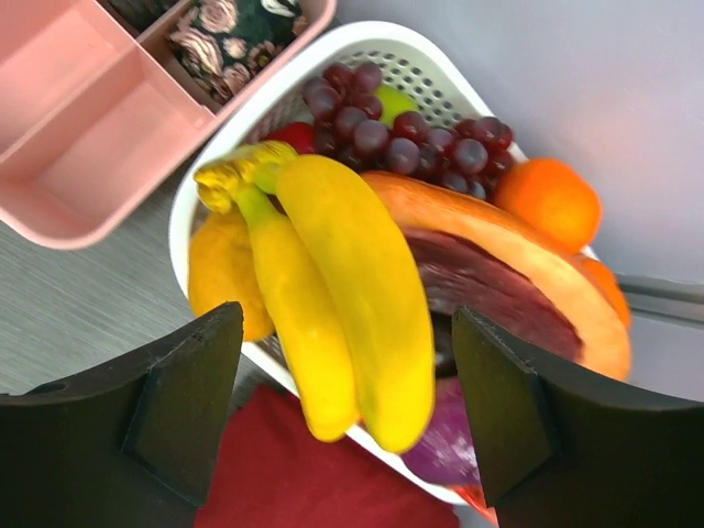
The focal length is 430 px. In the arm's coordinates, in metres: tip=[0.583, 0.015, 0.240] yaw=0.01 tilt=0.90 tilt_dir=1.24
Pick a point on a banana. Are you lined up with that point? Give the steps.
Banana: at (348, 231)
Where the gripper would land, going straight down: (310, 300)
Gap right in the image ≈ 0.008 m
Gap up in the image ≈ 0.030 m
Image right, in the arm's axes = (cos(yaw), sin(yaw)) = (cos(0.01), sin(0.01)) = (1.000, 0.010)
Image up, in the arm's axes = (-sin(yaw), cos(yaw)) = (-0.010, 1.000)
Move = gap right × image right + gap up × image up = 0.008 × (1.000, 0.010) + 0.030 × (-0.010, 1.000) = (0.008, 0.030) m
New position = tip + move = (0.583, 0.015) + (0.008, 0.030) = (0.591, 0.045) m
Length of the move = √(0.008² + 0.030²) = 0.031 m
Lined up (within 0.02 m)? 0.031 ≥ 0.02, so no
